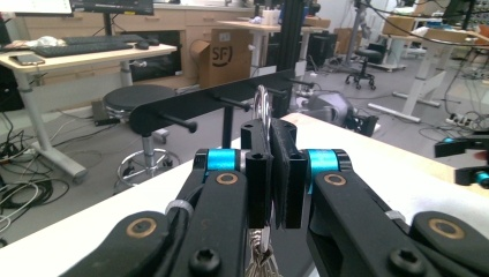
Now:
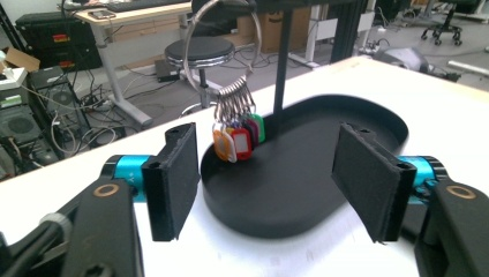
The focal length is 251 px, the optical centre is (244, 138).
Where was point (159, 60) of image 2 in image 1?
[97, 102]
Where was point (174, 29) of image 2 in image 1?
[115, 73]
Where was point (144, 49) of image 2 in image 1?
[79, 92]
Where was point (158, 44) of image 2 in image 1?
[96, 88]
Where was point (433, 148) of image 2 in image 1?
hidden
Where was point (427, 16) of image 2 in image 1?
[347, 64]
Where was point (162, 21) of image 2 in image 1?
[100, 65]
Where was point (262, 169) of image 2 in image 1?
hidden
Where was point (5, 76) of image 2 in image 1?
out of view
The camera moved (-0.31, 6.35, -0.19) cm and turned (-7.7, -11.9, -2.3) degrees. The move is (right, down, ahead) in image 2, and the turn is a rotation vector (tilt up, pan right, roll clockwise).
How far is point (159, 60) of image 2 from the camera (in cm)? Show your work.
In image 1: (97, 102)
Lens distortion: small
Without the rotation = (97, 102) rotated by (7.7, 11.9, 2.3) degrees = (159, 67)
Shift in y = 67 − 60 = 7 px, too small to triangulate
Depth ≈ 225.7 cm
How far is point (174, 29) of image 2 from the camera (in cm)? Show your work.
In image 1: (115, 73)
Lens distortion: small
Without the rotation = (115, 73) rotated by (7.7, 11.9, 2.3) degrees = (174, 38)
Shift in y = 38 − 29 = 9 px, too small to triangulate
Depth ≈ 168.0 cm
